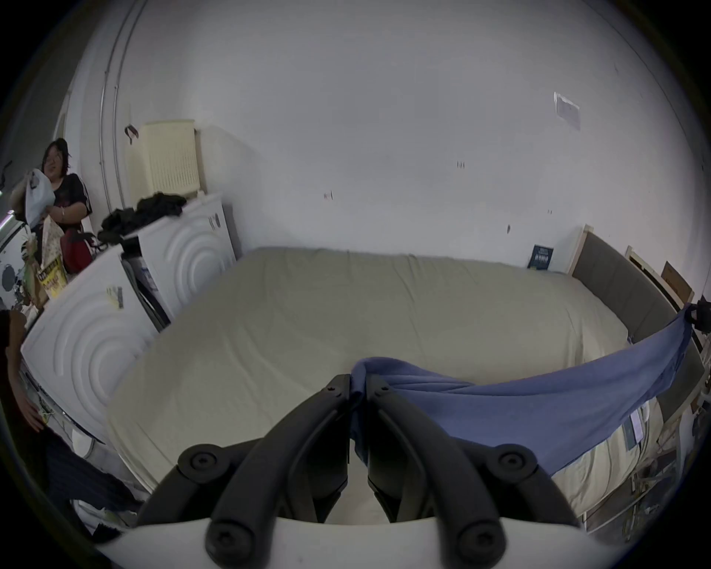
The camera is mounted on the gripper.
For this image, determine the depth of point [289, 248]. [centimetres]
106.5 centimetres
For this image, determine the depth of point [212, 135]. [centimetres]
84.5 centimetres
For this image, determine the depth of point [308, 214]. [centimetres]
107.1 centimetres
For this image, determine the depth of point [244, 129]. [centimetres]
82.9 centimetres
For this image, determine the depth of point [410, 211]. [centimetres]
98.4 centimetres
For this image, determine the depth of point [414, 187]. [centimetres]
91.5 centimetres
